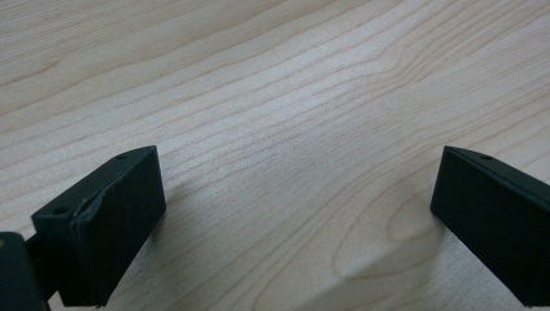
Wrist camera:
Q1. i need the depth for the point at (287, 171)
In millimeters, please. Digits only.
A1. 97

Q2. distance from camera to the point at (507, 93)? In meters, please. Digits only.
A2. 0.112

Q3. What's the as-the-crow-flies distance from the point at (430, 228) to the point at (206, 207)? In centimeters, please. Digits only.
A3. 7.2

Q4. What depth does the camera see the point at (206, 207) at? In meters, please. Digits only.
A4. 0.092

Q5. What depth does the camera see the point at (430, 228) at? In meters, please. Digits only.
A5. 0.090

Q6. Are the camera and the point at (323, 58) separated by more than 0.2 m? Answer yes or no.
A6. no

